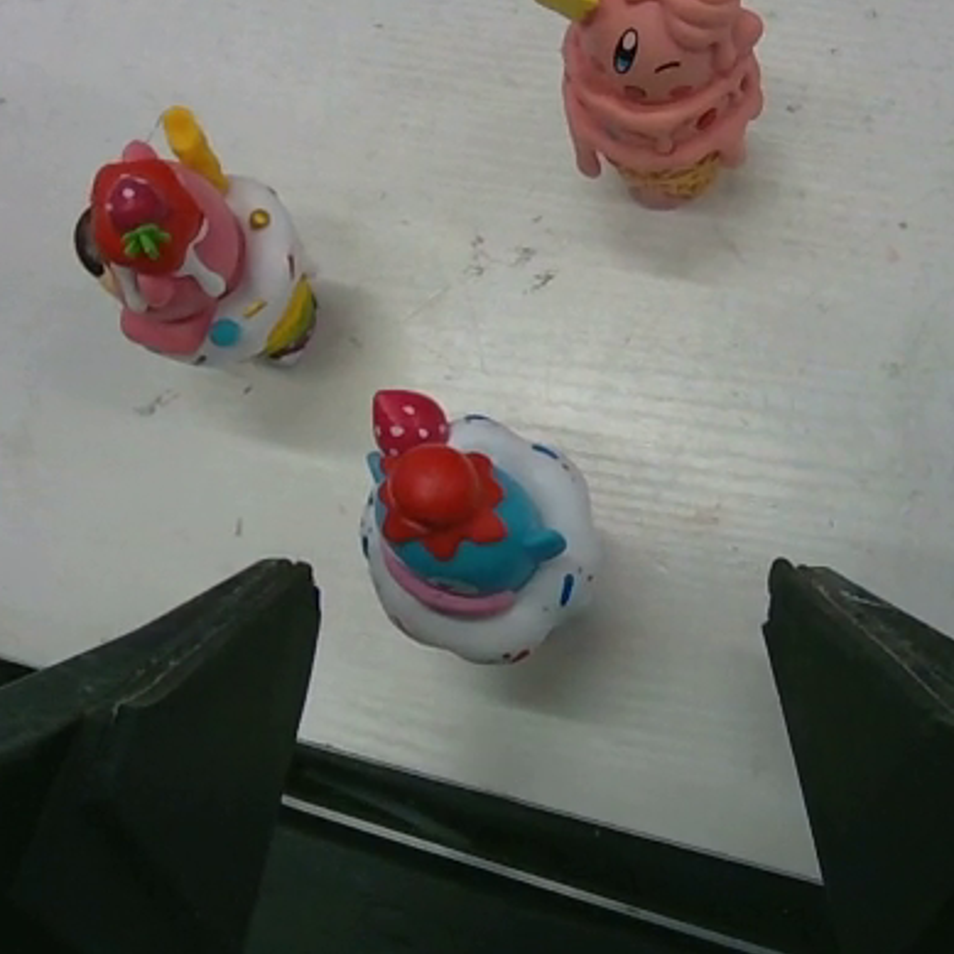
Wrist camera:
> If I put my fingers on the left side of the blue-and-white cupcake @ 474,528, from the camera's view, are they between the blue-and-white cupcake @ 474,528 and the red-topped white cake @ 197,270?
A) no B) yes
B
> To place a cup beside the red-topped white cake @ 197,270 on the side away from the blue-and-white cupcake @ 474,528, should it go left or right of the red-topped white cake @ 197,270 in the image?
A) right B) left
B
